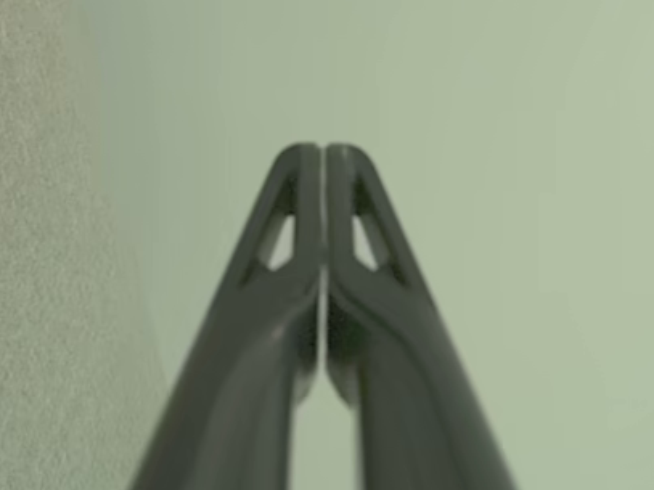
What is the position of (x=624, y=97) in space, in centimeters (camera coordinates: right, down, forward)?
(30.8, -15.4, 80.9)

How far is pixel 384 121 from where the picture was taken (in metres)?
0.833

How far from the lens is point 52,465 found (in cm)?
35.7

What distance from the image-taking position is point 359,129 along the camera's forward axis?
836mm

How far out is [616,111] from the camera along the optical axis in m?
0.821

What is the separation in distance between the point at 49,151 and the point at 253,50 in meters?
0.457

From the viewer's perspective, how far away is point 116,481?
1.478 feet

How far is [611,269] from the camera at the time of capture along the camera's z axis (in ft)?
3.177

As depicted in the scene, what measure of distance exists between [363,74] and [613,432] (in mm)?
690

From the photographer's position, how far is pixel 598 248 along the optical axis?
947 millimetres

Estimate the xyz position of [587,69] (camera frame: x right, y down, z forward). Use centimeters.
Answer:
(26.4, -17.8, 78.7)

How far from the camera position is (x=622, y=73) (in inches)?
31.05

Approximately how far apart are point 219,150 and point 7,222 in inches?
22.11

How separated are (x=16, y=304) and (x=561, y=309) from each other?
0.814 m

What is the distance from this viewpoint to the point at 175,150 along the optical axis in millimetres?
863

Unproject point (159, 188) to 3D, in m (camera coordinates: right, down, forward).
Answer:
(-0.191, -0.066, 0.901)
